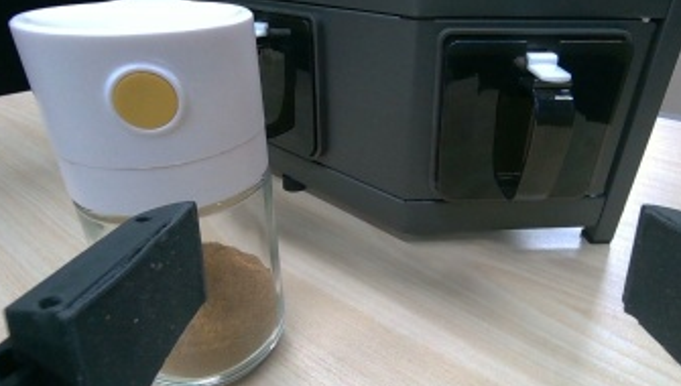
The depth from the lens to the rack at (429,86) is 0.112 m.
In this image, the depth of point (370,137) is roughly 0.132 m.
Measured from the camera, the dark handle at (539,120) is 0.095 m away.
